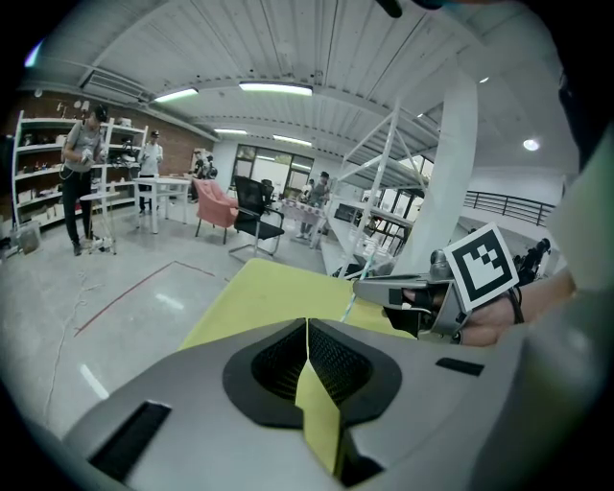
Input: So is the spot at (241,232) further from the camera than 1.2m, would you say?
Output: yes
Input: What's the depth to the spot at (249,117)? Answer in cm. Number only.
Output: 318.2
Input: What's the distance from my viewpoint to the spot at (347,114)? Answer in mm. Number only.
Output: 2279
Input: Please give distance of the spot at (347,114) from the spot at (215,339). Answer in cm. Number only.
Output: 366.8
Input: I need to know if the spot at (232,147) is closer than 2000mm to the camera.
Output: no
